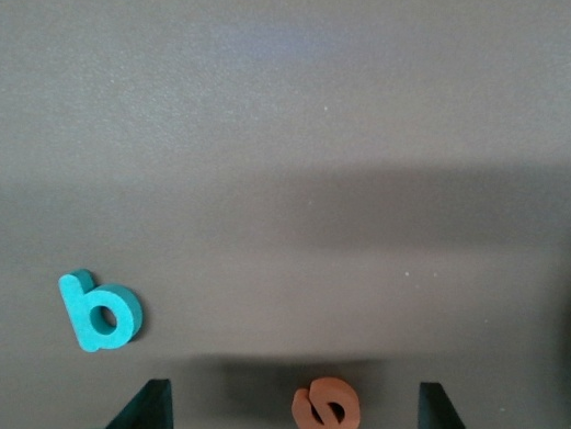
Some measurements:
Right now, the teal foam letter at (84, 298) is 3in from the gripper tips.
